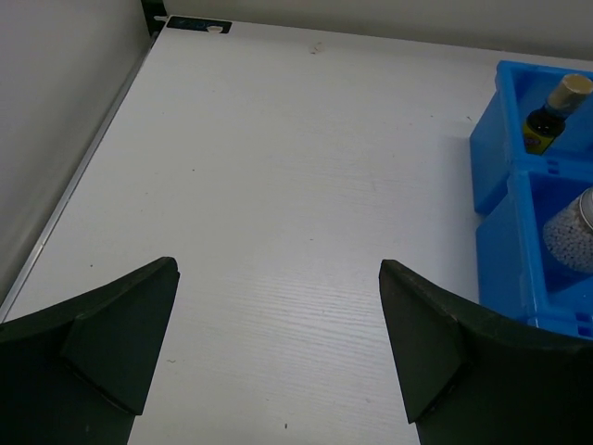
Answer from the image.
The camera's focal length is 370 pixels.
[request] how far behind point (19,395), depth-wise, is point (524,204)?
[reply] Roughly 25.3 centimeters.
[request] need distance point (524,204) to point (75,304)
[reply] About 34.9 centimeters.
[request] Along the viewing direction, how far away is point (188,95)?
[reply] Roughly 53.7 centimeters.
[request] I'd like to know which is nearer the camera: point (75,304) or point (81,108).
[reply] That's point (75,304).
[request] How do point (323,199) and point (557,106) compare, which is closer to the camera?
[reply] Point (557,106), by the look of it.
